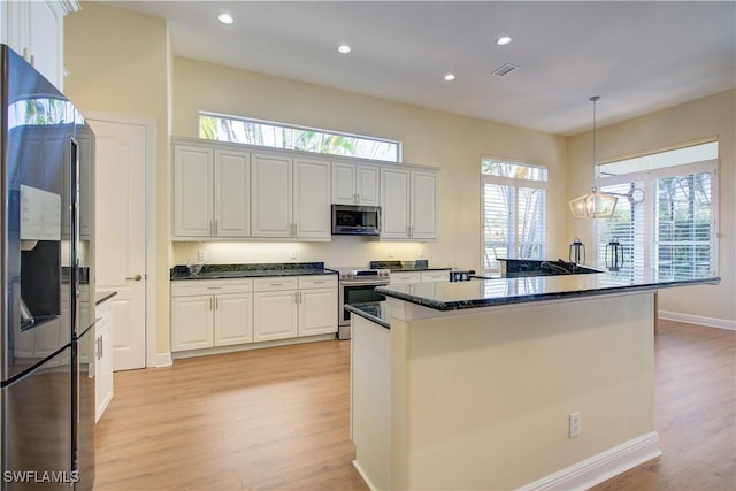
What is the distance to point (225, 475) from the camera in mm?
1927

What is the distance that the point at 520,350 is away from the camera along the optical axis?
1.67 m

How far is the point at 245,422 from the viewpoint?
97.7 inches

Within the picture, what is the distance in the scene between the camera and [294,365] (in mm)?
3662

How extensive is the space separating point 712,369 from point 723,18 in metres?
3.43

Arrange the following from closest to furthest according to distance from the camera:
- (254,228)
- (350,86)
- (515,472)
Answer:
(515,472), (254,228), (350,86)

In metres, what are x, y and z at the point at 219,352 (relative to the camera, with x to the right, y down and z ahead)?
(-1.68, 1.20, 4.05)

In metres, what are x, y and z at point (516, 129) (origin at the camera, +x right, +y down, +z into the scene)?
(2.85, -2.23, 6.89)

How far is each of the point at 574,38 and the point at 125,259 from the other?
5140mm

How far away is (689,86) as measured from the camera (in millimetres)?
5086

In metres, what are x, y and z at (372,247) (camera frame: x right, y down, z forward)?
(0.06, 0.04, 5.50)

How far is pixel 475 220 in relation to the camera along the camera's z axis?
6473 mm

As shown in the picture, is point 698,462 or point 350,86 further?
point 350,86

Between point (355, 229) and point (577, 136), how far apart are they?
5.39m

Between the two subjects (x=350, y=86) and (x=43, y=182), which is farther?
(x=350, y=86)

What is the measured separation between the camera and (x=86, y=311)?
160 cm

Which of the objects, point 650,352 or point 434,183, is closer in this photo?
point 650,352

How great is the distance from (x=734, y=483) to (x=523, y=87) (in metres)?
4.78

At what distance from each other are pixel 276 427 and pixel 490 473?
4.68 feet

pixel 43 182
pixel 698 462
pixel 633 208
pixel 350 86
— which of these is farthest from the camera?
pixel 633 208

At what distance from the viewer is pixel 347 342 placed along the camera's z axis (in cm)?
456

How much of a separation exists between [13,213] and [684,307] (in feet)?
25.4

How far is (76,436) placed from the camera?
4.91ft
